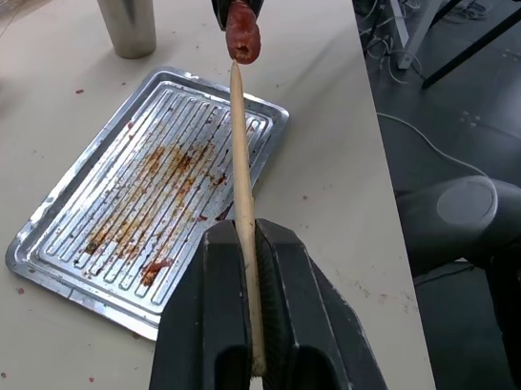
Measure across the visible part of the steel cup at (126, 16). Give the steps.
Real size ≈ 4.7 cm
Edge pixels: (104, 19), (154, 14)
Size in pixels = sqrt((154 - 104)^2 + (19 - 14)^2) = 50 px
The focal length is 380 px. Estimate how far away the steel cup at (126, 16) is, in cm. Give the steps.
Distance = focal length * real size / size in pixels = 380 * 4.7 / 50 = 35.7 cm
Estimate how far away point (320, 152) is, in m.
0.290
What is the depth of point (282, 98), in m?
0.329
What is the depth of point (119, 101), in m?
0.347
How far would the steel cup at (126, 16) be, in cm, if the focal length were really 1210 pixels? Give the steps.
Distance = focal length * real size / size in pixels = 1210 * 4.7 / 50 = 113.7 cm
